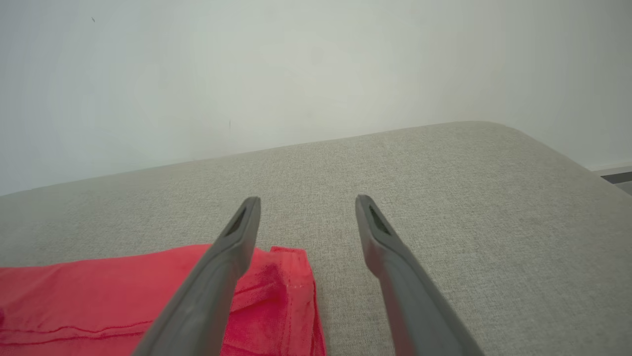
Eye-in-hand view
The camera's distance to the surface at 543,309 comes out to 140 millimeters.
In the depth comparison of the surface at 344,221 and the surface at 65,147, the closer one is the surface at 344,221.
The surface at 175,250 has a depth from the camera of 212 millimeters.
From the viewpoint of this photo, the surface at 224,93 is 510 millimeters away.
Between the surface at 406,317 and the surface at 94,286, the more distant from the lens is the surface at 94,286.
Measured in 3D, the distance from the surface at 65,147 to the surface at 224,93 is 439 millimeters.
